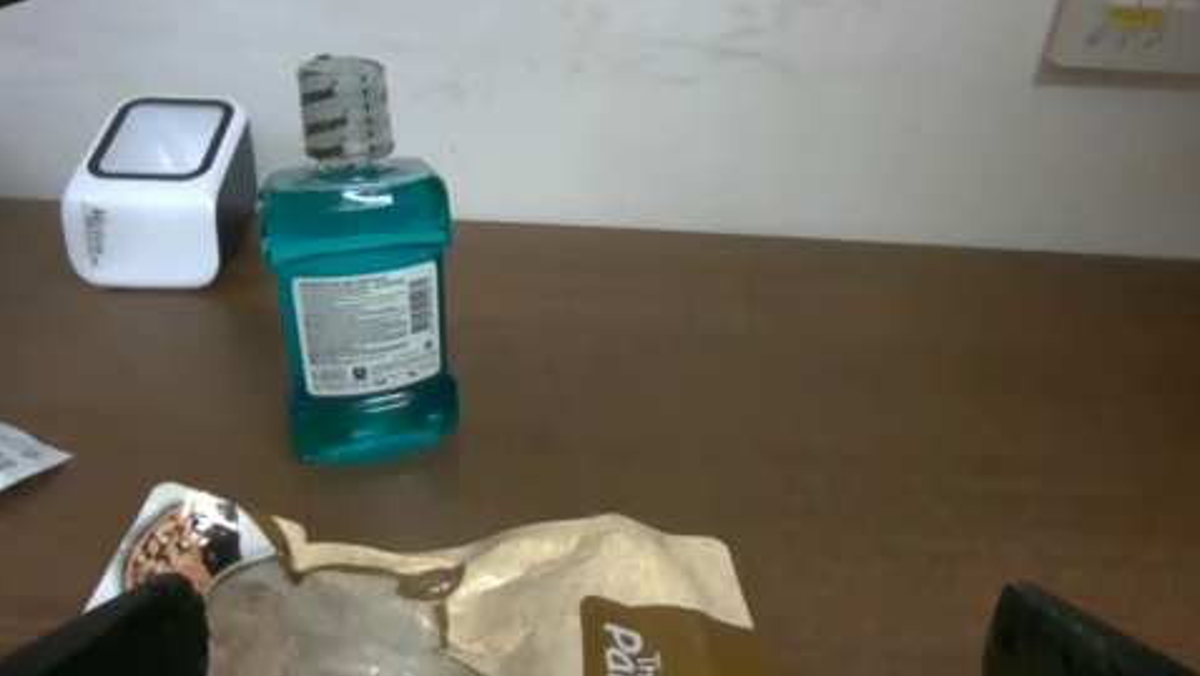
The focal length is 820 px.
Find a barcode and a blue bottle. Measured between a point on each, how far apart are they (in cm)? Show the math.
Barcode: pixel (417, 285), depth ~ 34.4 cm
Blue bottle: pixel (357, 232), depth ~ 32.0 cm
Difference in the image plane ~ 2.7 cm
Depth difference = 34.4 - 32.0 = 2.4 cm
Distance = sqrt(difference in the image plane**2 + depth difference**2) = sqrt(2.7**2 + 2.4**2) = 3.6 cm
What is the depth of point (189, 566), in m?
0.274
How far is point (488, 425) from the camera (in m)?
0.406
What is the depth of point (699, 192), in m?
0.628
